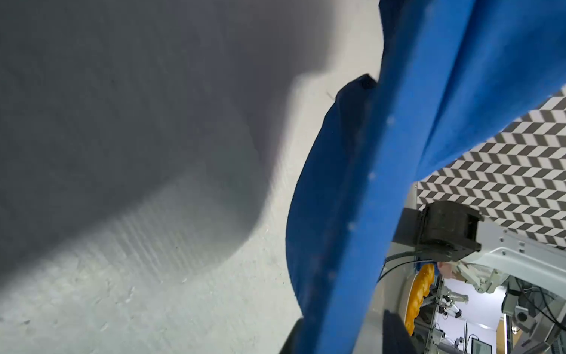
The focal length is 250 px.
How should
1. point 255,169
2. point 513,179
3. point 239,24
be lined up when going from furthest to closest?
1. point 513,179
2. point 255,169
3. point 239,24

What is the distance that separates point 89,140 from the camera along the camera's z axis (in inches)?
4.46

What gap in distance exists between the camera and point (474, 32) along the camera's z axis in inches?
2.26

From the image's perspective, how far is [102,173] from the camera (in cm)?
11.8

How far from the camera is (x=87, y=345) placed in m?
0.124

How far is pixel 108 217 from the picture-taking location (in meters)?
0.122

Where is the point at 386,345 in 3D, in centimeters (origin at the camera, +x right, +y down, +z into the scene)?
(3.2, 4.9, 7.2)

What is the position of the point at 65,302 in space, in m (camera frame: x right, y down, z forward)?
(-0.084, 0.047, 0.116)

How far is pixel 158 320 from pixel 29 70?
0.116 meters

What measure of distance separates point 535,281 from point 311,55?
428 millimetres

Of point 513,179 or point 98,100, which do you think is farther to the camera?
point 513,179

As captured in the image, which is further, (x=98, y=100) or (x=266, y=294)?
(x=266, y=294)

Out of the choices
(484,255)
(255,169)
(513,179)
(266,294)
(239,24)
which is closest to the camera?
(239,24)

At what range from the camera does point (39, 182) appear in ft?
0.345

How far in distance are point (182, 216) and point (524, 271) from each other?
1.447 ft

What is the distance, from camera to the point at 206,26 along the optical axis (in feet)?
0.469

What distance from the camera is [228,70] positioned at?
157mm

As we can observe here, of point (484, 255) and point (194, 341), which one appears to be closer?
point (194, 341)

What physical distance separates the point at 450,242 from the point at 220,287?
12.22 inches

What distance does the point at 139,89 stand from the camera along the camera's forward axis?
0.124 meters

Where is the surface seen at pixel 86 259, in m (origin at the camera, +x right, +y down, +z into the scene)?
(-0.079, 0.032, 0.119)

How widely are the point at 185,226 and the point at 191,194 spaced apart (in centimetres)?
1.7

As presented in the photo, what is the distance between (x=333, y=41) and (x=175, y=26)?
161mm
